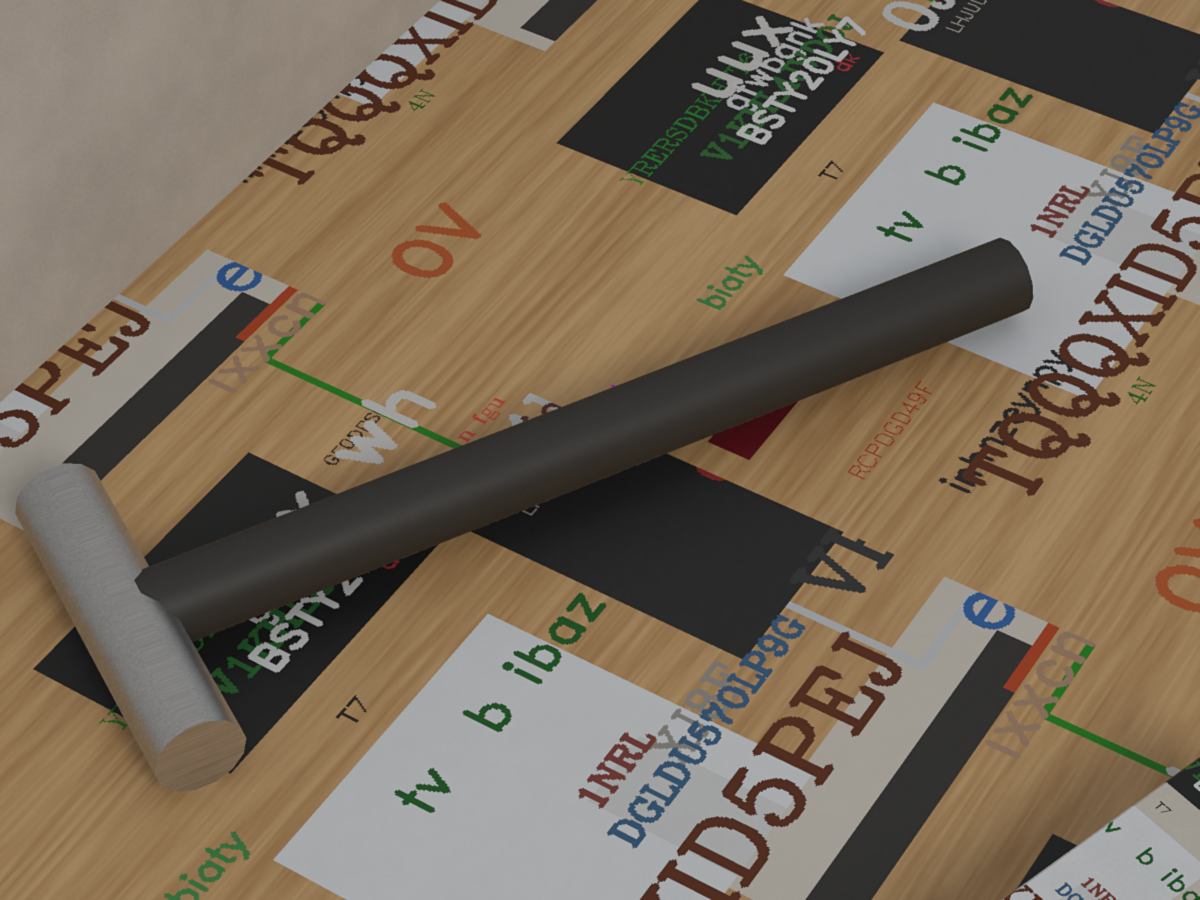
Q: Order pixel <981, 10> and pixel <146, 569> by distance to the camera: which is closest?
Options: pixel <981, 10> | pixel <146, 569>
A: pixel <146, 569>
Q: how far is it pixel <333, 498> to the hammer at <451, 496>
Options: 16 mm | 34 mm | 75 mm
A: 34 mm
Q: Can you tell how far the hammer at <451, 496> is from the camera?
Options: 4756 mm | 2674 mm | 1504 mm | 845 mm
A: 845 mm
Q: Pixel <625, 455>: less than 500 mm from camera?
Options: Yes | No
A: No
